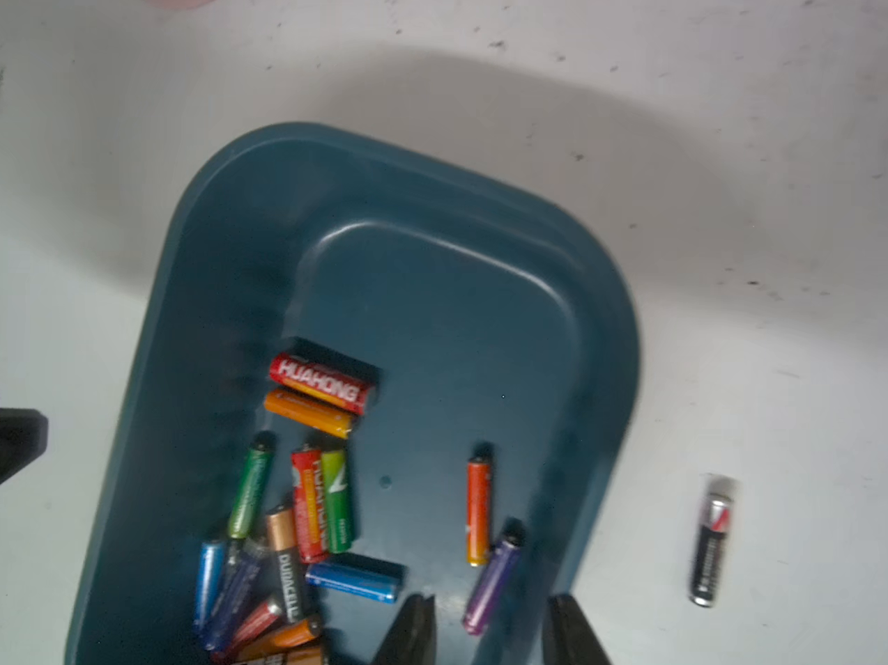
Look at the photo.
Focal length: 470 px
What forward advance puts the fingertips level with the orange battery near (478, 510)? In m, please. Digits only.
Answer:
0.092
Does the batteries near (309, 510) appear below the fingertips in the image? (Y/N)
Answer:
N.
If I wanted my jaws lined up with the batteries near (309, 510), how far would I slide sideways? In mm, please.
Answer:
77 left
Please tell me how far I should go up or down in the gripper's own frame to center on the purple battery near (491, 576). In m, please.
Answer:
0.084 down
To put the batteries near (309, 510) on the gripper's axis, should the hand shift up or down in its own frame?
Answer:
down
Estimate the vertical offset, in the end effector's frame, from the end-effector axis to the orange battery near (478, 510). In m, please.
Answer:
0.059 down
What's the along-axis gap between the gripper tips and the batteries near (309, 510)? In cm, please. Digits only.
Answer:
9.8
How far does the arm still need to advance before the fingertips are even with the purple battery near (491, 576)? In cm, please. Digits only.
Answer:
8.1
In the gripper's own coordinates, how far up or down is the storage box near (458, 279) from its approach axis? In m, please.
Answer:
0.023 up
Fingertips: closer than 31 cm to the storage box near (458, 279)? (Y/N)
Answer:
Y.
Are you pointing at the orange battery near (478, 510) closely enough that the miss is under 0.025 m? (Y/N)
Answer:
N.
